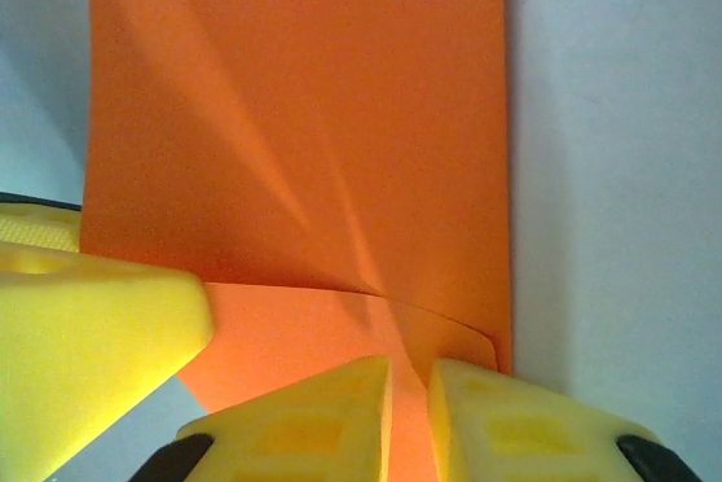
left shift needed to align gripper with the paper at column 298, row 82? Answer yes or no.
Yes.
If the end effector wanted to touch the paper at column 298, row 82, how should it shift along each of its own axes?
0.8 in to the left; 2.0 in up; 0.8 in forward.
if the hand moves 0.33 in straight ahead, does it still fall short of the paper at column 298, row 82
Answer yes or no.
Yes.
